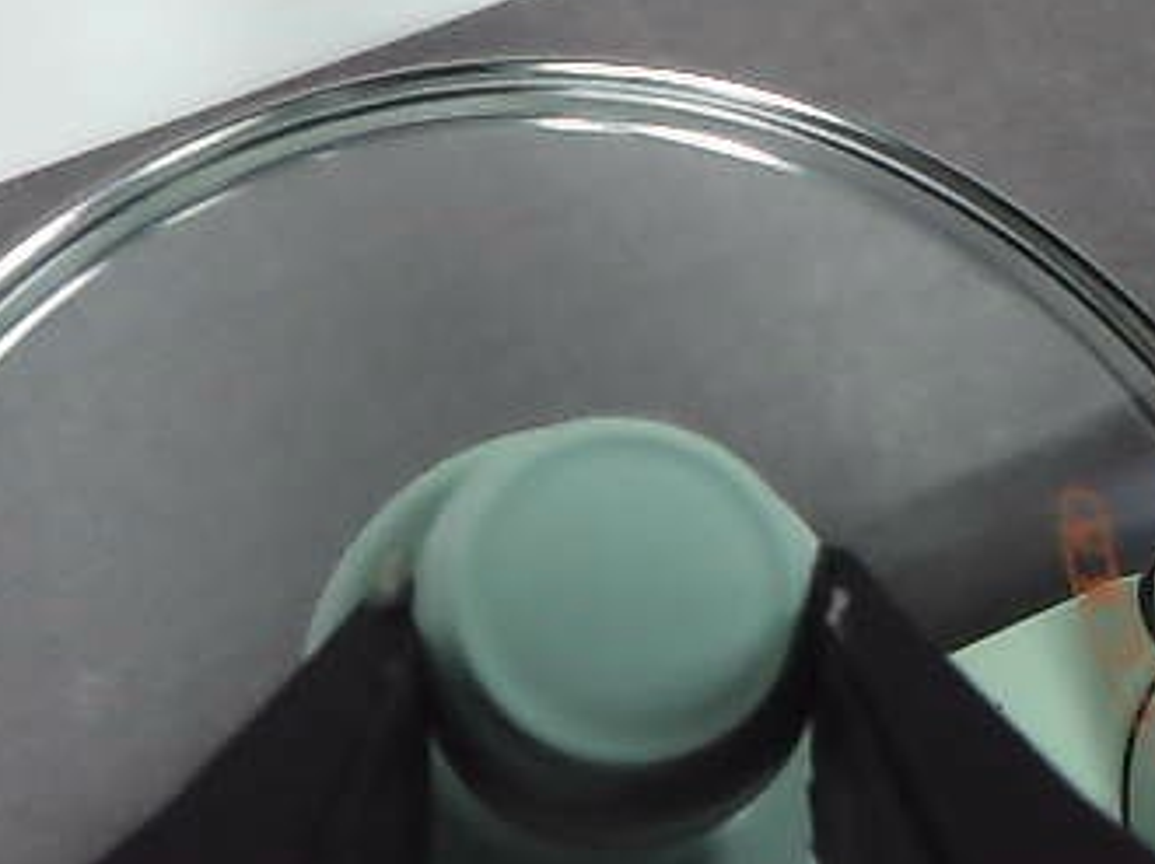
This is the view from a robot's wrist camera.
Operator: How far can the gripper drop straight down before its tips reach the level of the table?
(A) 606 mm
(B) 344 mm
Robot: (B)
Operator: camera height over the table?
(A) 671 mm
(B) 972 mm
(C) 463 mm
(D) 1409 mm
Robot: (C)
